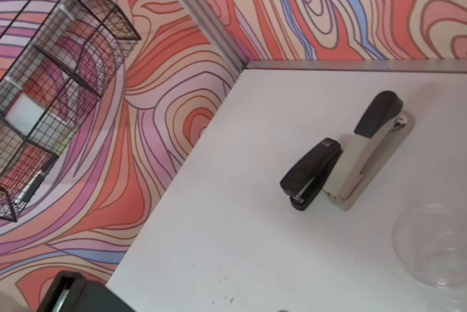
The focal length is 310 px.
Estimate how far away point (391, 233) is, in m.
0.371
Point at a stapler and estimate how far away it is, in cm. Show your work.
Position in the image: (337, 168)
Edges: (297, 208), (405, 112)
Size in the image = √((405 − 297)² + (208 − 112)²) = 144 px
True size ≈ 19.5 cm
Depth = focal length × true size ÷ size in the image = 310 × 19.5 ÷ 144 = 42.0 cm
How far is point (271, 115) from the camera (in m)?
0.624
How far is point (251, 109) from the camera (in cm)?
68.0
